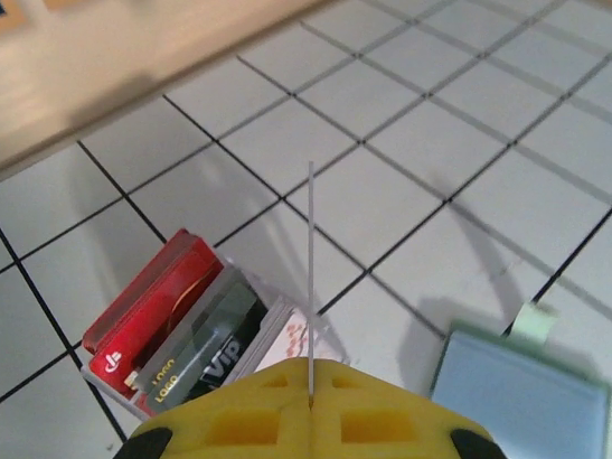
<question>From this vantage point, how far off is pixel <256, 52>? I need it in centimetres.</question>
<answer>51.3 centimetres.</answer>
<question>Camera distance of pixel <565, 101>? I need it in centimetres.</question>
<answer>44.9 centimetres.</answer>
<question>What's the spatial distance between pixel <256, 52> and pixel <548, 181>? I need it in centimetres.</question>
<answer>34.1 centimetres.</answer>
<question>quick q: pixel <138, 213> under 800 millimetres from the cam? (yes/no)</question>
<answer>Yes.</answer>
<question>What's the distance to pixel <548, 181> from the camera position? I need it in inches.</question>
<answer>15.3 inches.</answer>
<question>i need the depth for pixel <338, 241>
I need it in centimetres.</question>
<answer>35.9 centimetres.</answer>
